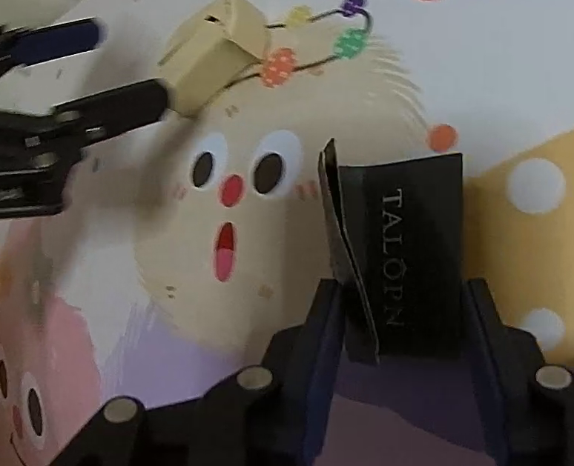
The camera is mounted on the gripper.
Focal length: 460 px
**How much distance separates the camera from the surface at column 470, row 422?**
12.2 cm

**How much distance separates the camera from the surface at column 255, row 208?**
19.1 cm

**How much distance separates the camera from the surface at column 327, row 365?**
9.5 cm

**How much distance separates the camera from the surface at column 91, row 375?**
26.3 cm

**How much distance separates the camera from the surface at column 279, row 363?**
9.1 cm

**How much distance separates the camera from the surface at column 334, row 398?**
15.2 cm

